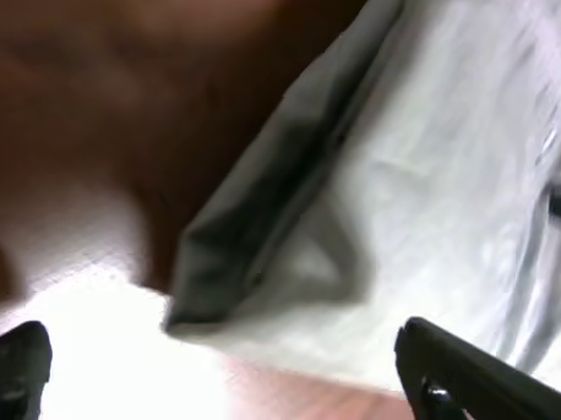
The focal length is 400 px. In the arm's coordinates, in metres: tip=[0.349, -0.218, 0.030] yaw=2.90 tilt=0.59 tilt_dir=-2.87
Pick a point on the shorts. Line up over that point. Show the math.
Shorts: at (234, 279)
Going straight down, the gripper lands at: (160, 284)
Offset right in the picture ≈ 0.024 m
Offset up in the picture ≈ 0.000 m
Picture right, in the arm's axes = (cos(yaw), sin(yaw)) = (cos(2.90), sin(2.90)) = (-0.971, 0.239)
Picture up, in the arm's axes = (-sin(yaw), cos(yaw)) = (-0.239, -0.971)
Move = offset right × picture right + offset up × picture up = 0.024 × (-0.971, 0.239) + 0.000 × (-0.239, -0.971) = (-0.023, 0.006) m
Target = tip + move = (0.349, -0.218) + (-0.023, 0.006) = (0.326, -0.212) m
Length of the move = √((-0.023)² + 0.006²) = 0.024 m
Lined up before the move (within 0.02 m)? 0.024 ≥ 0.02, so no
